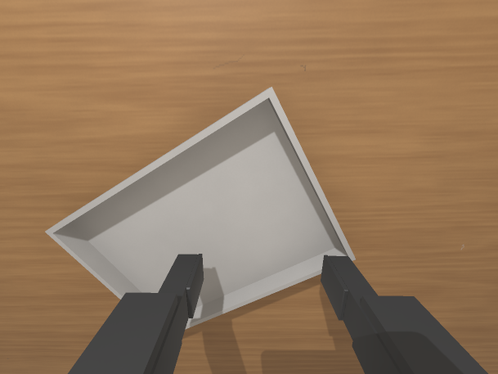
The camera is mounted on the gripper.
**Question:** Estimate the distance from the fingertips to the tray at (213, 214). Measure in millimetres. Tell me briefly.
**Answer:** The tray at (213, 214) sits 44 mm from the gripper's fingertips.

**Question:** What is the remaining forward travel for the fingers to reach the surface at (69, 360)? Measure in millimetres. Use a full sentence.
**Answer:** In the pointing direction, the distance still to close between the jaws and the surface at (69, 360) is 34 mm.

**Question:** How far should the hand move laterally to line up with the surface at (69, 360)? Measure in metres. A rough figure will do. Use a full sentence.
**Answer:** In the left-right direction, the surface at (69, 360) is displaced from the claw by 0.18 m to the left.

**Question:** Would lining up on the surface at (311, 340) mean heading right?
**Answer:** yes

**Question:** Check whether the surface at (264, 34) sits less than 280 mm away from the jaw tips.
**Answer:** yes

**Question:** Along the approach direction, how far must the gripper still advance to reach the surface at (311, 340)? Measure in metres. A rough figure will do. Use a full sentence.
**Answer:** The remaining forward travel before the fingers are even with the surface at (311, 340) is 0.03 m.

